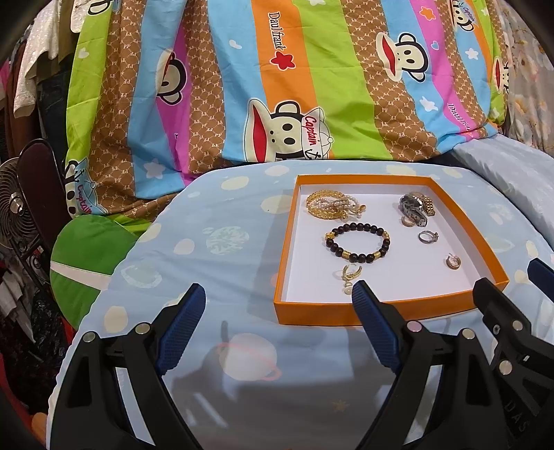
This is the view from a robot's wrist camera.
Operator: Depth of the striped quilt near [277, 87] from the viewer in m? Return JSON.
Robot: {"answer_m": 0.455}
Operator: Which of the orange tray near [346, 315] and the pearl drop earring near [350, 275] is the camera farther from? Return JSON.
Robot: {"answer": "pearl drop earring"}
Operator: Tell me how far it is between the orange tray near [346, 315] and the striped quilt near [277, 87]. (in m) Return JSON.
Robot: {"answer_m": 0.521}
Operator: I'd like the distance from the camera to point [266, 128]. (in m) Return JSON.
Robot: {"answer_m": 0.465}
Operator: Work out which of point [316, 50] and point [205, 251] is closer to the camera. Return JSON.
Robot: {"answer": "point [205, 251]"}
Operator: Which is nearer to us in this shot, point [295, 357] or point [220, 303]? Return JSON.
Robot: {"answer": "point [295, 357]"}
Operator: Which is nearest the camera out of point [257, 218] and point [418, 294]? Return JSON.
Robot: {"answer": "point [418, 294]"}
